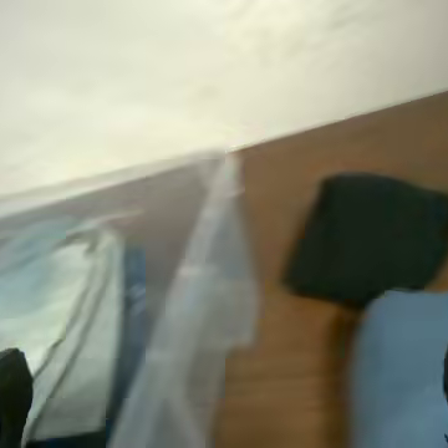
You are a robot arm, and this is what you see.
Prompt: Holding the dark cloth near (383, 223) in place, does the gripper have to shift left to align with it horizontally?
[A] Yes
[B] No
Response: B

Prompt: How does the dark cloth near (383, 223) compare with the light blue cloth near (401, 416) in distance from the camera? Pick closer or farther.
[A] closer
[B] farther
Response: B

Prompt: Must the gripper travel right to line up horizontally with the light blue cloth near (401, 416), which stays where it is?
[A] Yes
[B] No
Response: A

